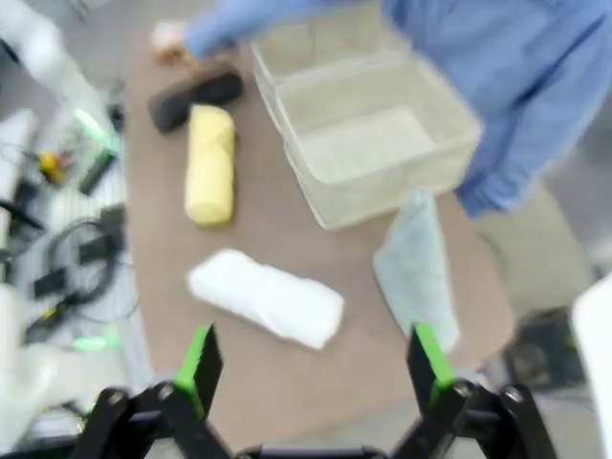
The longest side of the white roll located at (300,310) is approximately 8.9 inches.
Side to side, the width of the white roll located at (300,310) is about 3.2 inches.
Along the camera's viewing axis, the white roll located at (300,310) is 18.1 inches out.
